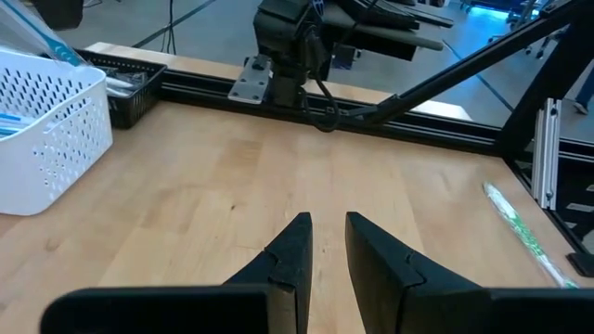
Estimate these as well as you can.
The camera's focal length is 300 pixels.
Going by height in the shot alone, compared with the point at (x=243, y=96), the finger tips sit lower.
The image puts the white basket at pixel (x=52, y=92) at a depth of 0.325 m.
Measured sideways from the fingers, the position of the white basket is 0.281 m to the left.
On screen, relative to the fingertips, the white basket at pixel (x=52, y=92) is higher.
